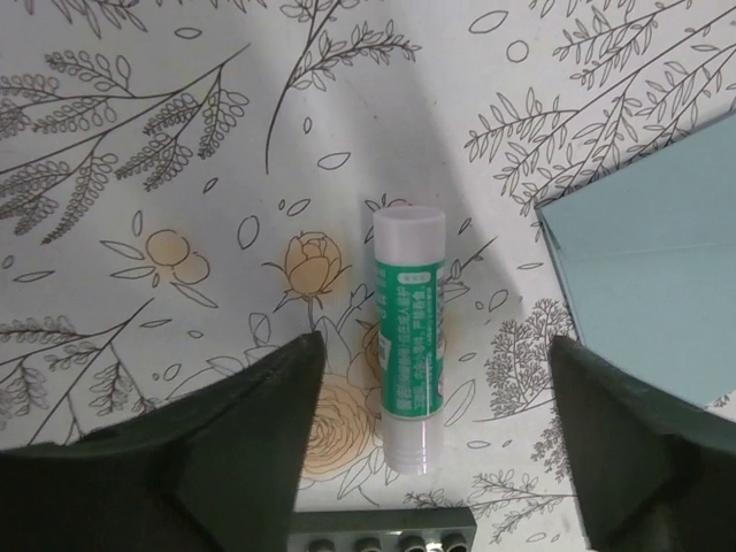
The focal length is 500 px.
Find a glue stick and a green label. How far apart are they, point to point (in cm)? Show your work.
Glue stick: at (407, 224), depth ≈ 12.8 cm
Green label: at (407, 284), depth ≈ 13.3 cm
Difference across the image ≈ 1.5 cm
Depth difference = 13.3 − 12.8 = 0.5 cm
Distance = √(difference across the image² + depth difference²) = √(1.5² + 0.5²) = 1.6 cm
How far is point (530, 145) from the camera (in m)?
0.15
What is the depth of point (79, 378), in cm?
13.9
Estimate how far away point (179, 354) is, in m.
0.14
